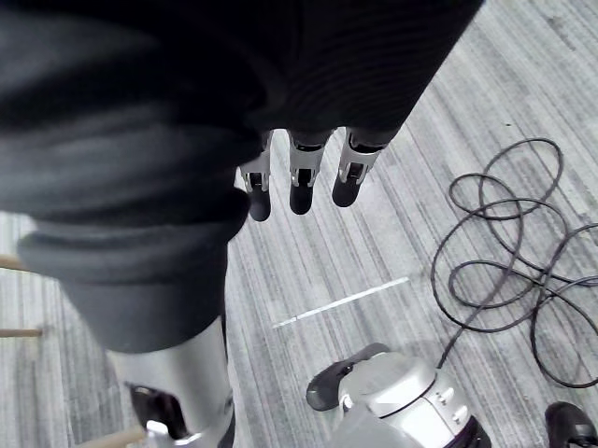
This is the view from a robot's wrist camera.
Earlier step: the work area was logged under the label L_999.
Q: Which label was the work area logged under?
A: L_999
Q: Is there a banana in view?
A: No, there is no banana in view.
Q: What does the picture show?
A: Black-and-silver robot parts, including three finger tips, are seen above a pale grey streaked floor with a tangled dark cable on the right.
Q: Determine whether the floor at x=449, y=112 is positioned at a distance of less than 32 centimetres from the camera.
A: Nope.
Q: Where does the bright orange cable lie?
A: The cable is dark, not orange, and it lies on the floor at the right.
